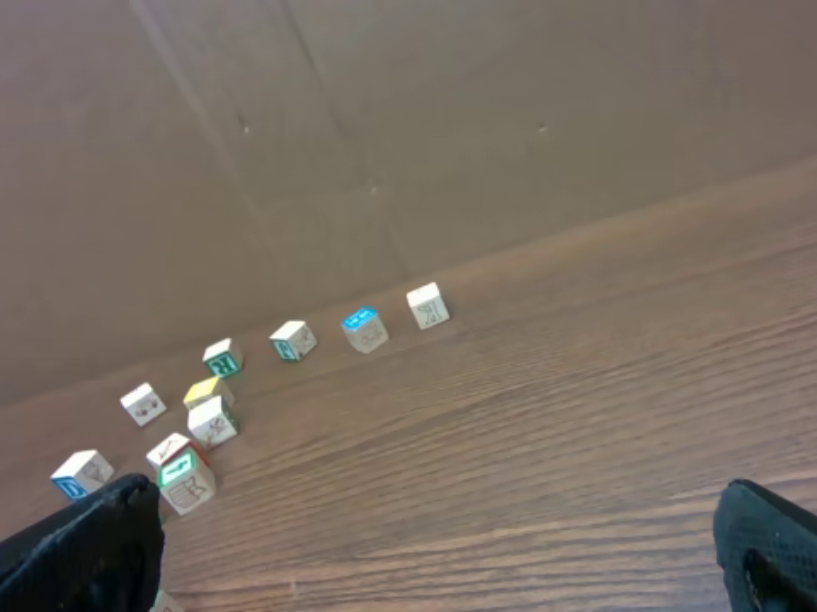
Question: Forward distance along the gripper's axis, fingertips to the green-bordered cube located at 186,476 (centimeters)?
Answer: around 24.5 centimeters

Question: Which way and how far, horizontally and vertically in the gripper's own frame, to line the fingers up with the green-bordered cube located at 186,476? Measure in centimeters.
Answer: left by 19.9 centimeters, down by 21.6 centimeters

